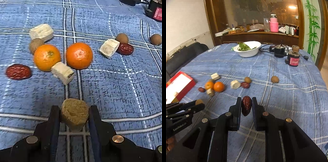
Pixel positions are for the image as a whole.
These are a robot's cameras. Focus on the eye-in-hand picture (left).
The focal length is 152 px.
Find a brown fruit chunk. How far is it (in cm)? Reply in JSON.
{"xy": [74, 117], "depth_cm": 10.9}
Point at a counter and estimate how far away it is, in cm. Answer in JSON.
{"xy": [143, 94], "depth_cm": 17.9}
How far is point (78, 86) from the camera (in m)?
0.177
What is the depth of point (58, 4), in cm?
32.3
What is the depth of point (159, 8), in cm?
32.9
